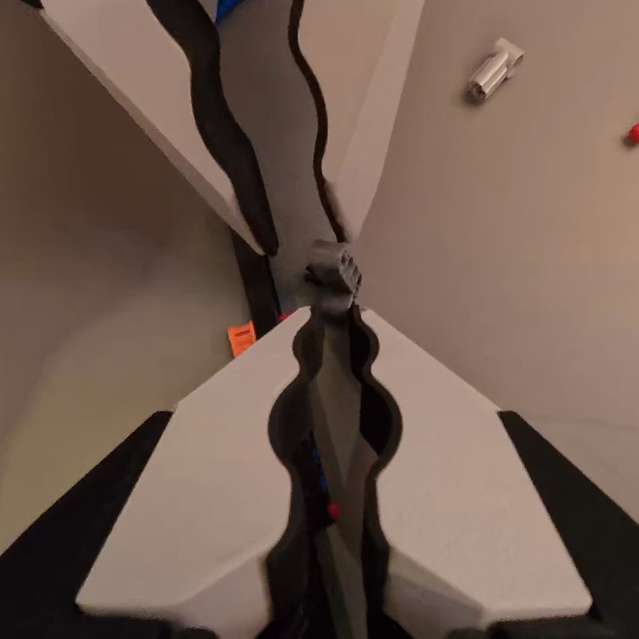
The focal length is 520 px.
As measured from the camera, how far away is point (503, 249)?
150 mm

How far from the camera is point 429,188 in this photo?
0.158m

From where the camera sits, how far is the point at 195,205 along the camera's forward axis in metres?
0.173

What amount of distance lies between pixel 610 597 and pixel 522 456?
25 mm

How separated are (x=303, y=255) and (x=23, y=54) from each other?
5.02 inches

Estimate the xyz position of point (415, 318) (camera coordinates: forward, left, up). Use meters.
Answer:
(0.152, -0.028, 0.000)

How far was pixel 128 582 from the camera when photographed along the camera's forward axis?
0.210 feet

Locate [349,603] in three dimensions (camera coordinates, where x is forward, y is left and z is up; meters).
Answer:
(0.142, -0.009, -0.081)

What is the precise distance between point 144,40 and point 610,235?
123mm

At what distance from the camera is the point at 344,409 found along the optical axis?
0.499 feet

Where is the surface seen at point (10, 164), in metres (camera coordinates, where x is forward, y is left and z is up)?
(0.190, 0.106, 0.052)

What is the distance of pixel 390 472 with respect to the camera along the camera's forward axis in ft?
0.261

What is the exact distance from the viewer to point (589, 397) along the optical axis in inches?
5.45

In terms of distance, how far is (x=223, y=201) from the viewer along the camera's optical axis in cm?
11.8

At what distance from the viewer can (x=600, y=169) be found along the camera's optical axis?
0.486 ft
